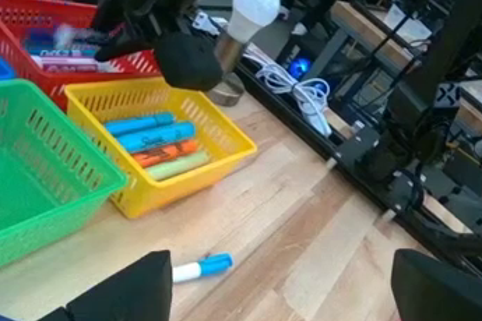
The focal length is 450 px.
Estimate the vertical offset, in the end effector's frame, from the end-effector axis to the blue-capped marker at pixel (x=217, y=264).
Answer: 12 cm down.
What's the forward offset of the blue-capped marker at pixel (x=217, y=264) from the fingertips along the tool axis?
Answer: Roughly 23 cm.
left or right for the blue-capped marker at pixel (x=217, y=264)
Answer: Left.
